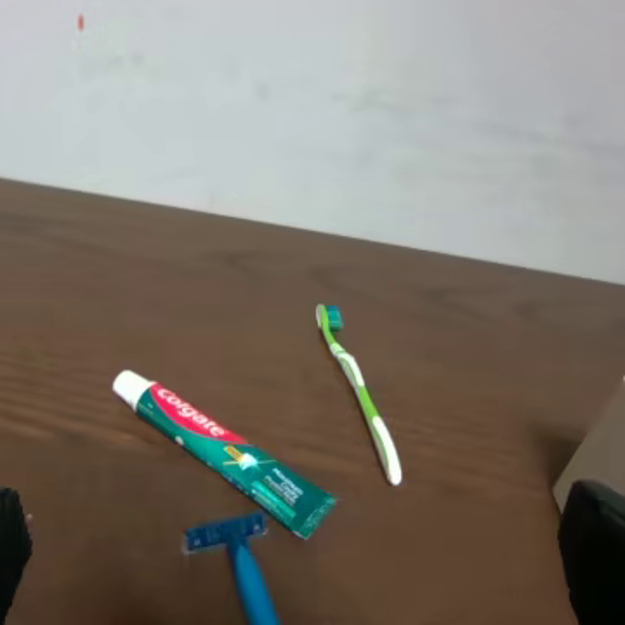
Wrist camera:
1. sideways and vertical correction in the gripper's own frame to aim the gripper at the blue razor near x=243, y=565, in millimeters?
16 mm left, 138 mm down.
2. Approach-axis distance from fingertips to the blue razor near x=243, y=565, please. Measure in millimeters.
Approximately 105 mm.
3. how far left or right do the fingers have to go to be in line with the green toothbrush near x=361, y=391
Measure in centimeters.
5.4 cm right.
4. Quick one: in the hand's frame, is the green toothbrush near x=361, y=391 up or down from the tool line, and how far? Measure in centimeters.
14.2 cm down.
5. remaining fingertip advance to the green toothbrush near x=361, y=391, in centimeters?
Approximately 24.8 cm.
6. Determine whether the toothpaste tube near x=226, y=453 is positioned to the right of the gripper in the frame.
No.
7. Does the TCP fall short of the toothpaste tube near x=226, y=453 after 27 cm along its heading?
No.
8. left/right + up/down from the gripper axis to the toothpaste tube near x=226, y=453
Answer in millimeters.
29 mm left, 131 mm down.
